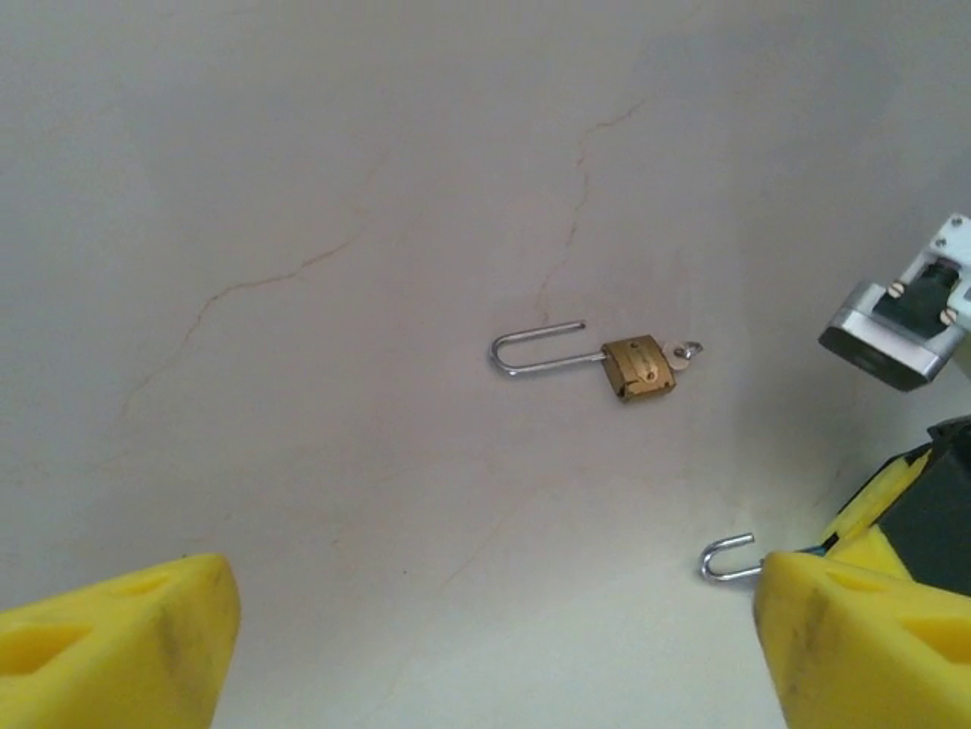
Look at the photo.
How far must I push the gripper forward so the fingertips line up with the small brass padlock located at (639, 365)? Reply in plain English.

18.0 centimeters in the pointing direction.

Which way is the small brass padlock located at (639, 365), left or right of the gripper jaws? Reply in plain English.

Looks like right.

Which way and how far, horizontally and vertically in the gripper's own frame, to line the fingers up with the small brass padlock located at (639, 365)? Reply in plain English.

It's 6.8 centimeters to the right and 4.8 centimeters down.

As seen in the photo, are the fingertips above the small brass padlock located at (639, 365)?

No.

